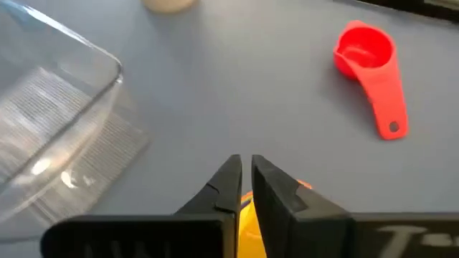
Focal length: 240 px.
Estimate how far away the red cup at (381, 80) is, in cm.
27.2
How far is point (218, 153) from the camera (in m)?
0.258
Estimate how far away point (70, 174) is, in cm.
25.8
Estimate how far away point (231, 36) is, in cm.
34.1
